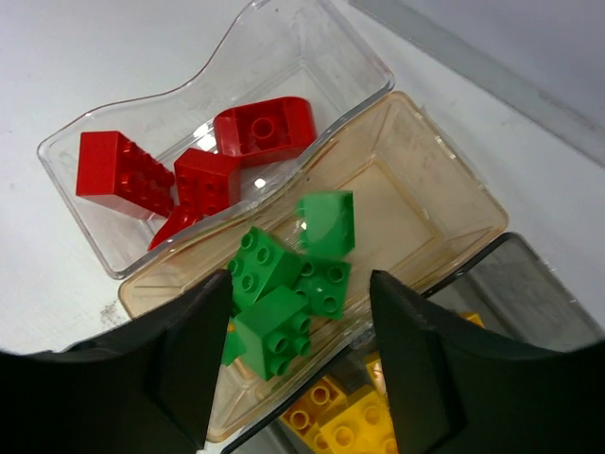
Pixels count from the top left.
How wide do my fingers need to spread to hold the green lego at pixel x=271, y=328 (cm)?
3.9 cm

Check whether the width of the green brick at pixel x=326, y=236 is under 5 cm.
Yes

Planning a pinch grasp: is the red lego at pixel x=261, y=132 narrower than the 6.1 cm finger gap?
Yes

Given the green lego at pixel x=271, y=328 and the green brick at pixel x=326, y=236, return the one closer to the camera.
The green lego

